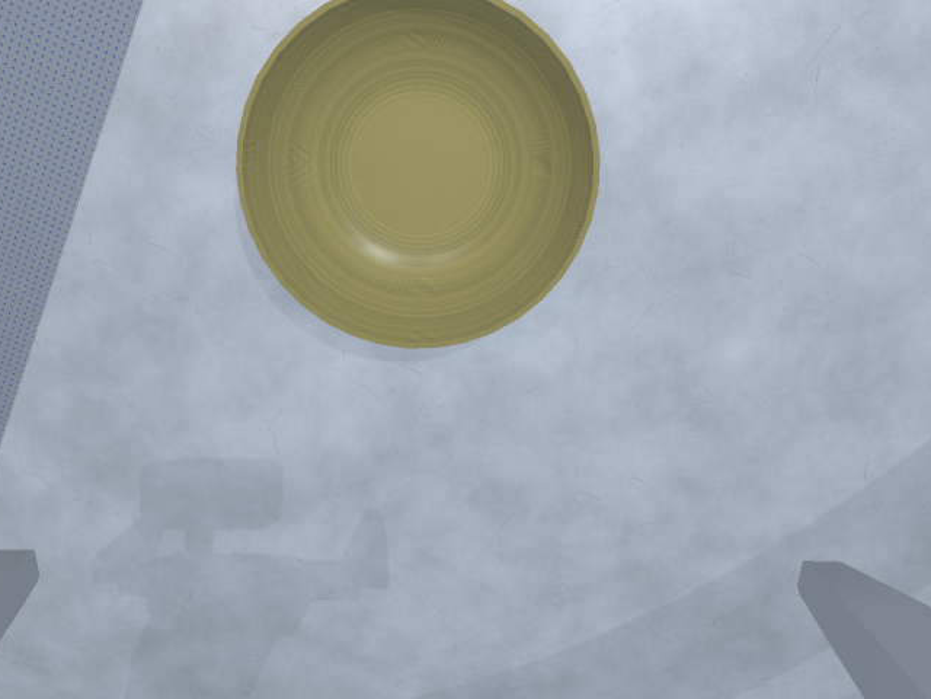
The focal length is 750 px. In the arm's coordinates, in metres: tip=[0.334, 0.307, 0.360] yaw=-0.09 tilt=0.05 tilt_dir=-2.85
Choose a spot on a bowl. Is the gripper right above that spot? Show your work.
Bowl: at (418, 168)
Going straight down, the gripper lands at: (449, 177)
Gap right in the picture ≈ -0.017 m
Gap up in the picture ≈ 0.004 m
Picture right, in the arm's axes = (cos(yaw), sin(yaw)) = (cos(-0.09), sin(-0.09)) = (0.996, -0.090)
Picture up, in the arm's axes = (-sin(yaw), cos(yaw)) = (0.090, 0.996)
Move = gap right * picture right + gap up * picture up = -0.017 * (0.996, -0.090) + 0.004 * (0.090, 0.996) = (-0.017, 0.006) m
New position = tip + move = (0.334, 0.307) + (-0.017, 0.006) = (0.317, 0.313) m
Distance to move = sqrt((-0.017)^2 + 0.006^2) = 0.018 m
Lined up (within 0.02 m)? 0.018 < 0.02, so yes
